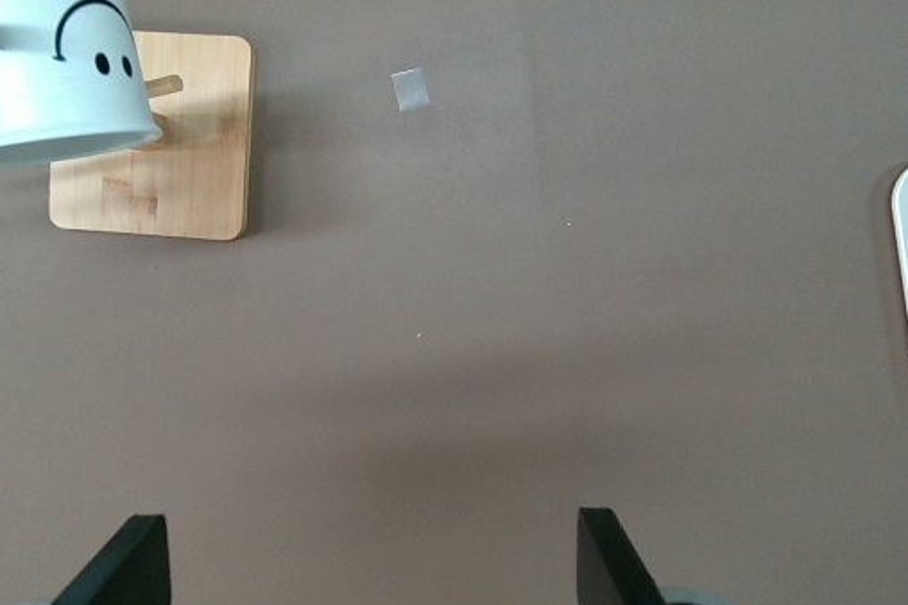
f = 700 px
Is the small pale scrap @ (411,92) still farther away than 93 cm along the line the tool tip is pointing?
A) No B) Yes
A) No

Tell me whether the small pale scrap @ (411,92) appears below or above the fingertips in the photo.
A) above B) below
A) above

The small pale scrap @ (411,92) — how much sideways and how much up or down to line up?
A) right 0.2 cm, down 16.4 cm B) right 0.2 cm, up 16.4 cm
B) right 0.2 cm, up 16.4 cm

